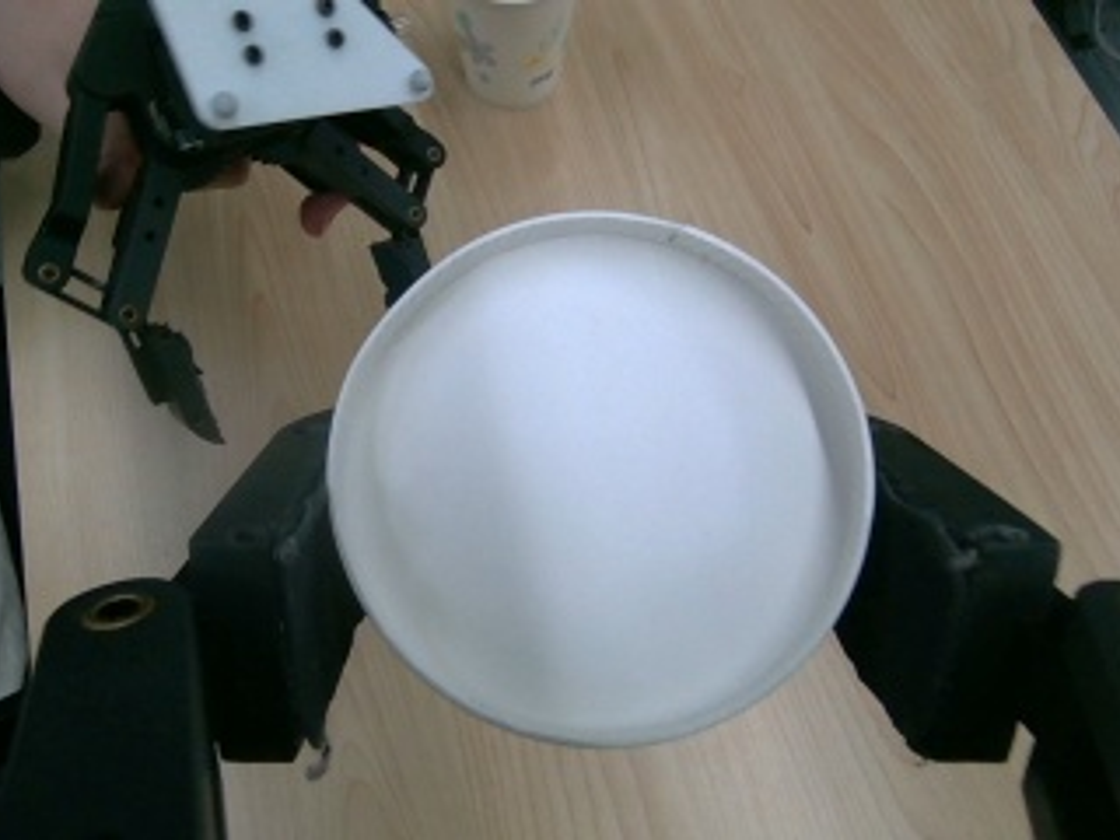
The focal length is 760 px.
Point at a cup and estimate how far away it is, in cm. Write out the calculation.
Location: (502, 68)
Endpoints: (463, 54), (561, 54)
Size in the image = 561 − 463 = 98 px
Actual size ≈ 5.0 cm
Depth = focal length × actual size ÷ size in the image = 760 × 5.0 ÷ 98 = 38.8 cm
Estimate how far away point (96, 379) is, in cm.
37.2
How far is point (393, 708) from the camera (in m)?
0.323
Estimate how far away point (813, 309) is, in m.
0.383
